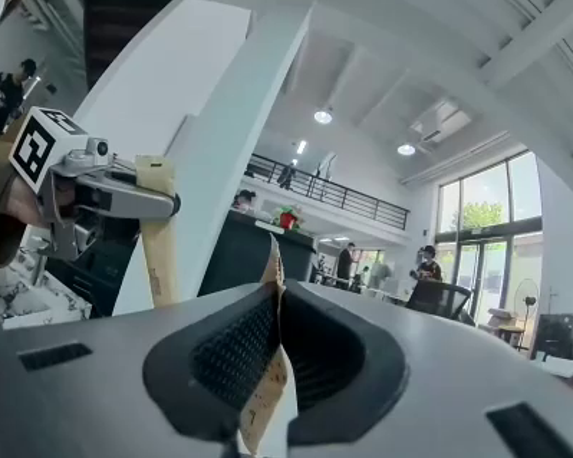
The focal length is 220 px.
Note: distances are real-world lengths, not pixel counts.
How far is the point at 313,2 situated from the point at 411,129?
6715 mm

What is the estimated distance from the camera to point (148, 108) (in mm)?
1304

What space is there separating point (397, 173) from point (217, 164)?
8147 mm

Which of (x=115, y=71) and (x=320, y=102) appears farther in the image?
(x=320, y=102)

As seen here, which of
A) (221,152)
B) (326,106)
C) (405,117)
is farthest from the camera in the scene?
(326,106)

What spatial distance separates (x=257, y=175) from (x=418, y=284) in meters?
6.324

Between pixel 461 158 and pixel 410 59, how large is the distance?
18.607 feet

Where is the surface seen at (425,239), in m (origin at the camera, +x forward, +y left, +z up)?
(6.483, -4.466, -0.498)

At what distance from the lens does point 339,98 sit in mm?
6030

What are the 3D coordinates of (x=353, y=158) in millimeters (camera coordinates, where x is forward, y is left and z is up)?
(7165, -2410, 2404)

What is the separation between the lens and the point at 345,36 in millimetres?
1058

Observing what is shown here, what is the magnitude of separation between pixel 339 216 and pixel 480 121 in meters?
4.898

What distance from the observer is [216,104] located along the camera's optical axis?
706 millimetres

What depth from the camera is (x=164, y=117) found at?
1.567 m

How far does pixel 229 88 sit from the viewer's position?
0.716 meters

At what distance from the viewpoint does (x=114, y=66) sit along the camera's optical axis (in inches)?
33.45

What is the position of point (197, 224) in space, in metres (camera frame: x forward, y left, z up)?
(0.691, 0.292, 0.006)

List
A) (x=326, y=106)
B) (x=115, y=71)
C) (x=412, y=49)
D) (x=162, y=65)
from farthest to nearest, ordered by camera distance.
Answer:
(x=326, y=106), (x=162, y=65), (x=412, y=49), (x=115, y=71)

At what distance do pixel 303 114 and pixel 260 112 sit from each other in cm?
704.8

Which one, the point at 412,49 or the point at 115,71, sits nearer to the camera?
the point at 115,71

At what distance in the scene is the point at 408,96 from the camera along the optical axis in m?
4.959

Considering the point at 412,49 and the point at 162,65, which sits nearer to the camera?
the point at 412,49

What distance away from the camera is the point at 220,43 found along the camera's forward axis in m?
1.820
